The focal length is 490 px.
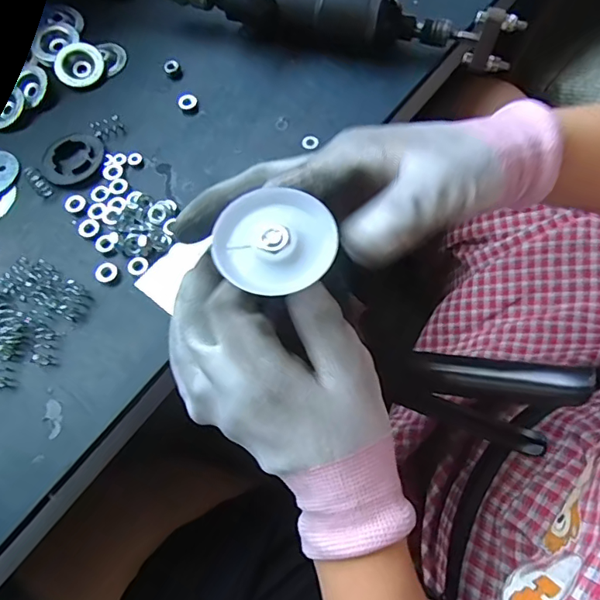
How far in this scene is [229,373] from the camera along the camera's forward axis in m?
0.215

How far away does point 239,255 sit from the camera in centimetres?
19.7

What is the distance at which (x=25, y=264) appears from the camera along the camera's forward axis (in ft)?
1.067

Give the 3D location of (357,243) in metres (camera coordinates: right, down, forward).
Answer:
(0.022, -0.022, 0.186)

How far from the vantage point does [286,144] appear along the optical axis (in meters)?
0.362

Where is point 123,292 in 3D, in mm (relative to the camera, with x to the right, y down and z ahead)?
(-117, -5, 321)

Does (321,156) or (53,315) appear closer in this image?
(321,156)

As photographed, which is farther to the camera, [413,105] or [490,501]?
[413,105]

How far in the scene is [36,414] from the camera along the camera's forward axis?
29.2 centimetres

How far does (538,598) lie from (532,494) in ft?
0.269

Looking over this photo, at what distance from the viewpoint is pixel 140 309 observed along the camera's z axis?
0.314 meters

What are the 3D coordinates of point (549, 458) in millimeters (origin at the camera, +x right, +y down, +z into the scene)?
(152, 97, 296)

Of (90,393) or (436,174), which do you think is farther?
(90,393)

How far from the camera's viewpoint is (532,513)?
0.280 m

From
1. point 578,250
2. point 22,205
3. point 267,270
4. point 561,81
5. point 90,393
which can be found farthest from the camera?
point 561,81

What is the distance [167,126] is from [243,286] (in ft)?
0.794

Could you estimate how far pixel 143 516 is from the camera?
1.219 ft

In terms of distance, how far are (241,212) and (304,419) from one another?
93 mm

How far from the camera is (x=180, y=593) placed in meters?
0.345

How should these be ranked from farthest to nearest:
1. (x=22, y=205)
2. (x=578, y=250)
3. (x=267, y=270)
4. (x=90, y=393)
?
1. (x=578, y=250)
2. (x=22, y=205)
3. (x=90, y=393)
4. (x=267, y=270)

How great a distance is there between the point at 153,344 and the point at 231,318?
0.111m

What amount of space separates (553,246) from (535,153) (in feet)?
0.652

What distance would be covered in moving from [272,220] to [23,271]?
0.210m
